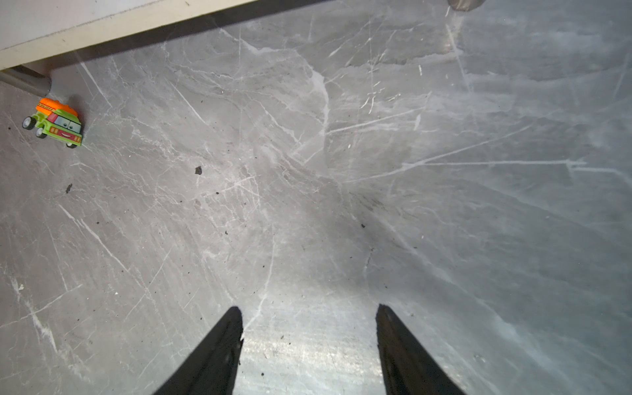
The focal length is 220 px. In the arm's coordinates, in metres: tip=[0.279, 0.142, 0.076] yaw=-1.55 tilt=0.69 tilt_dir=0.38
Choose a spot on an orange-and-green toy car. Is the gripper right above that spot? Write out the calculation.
Orange-and-green toy car: pixel (56, 121)
Where the gripper would land: (332, 283)
Offset right in the picture ≈ -0.272 m
Offset up in the picture ≈ 0.139 m
Picture right, in the arm's axes = (cos(yaw), sin(yaw)) = (cos(-1.55), sin(-1.55)) = (0.021, -1.000)
Picture up, in the arm's axes = (-sin(yaw), cos(yaw)) = (1.000, 0.021)
Move = offset right · picture right + offset up · picture up = -0.272 · (0.021, -1.000) + 0.139 · (1.000, 0.021) = (0.133, 0.275) m
Goal = tip + move = (0.279, 0.142) + (0.133, 0.275) = (0.412, 0.417) m
Distance to move = √(0.133² + 0.275²) = 0.305 m
Lined up (within 0.02 m)? 0.305 ≥ 0.02, so no
